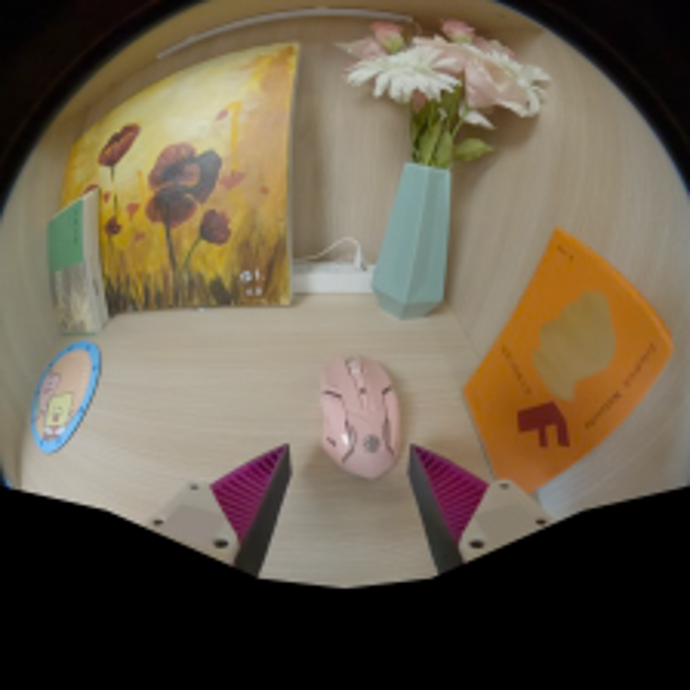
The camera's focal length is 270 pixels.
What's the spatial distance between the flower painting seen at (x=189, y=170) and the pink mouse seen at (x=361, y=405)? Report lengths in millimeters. Looks like 340 mm.
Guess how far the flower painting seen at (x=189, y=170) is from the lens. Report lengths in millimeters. Its depth is about 241 mm.
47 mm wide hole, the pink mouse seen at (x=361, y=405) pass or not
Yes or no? No
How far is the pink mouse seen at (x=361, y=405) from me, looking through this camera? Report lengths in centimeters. The depth is 20.7 cm.
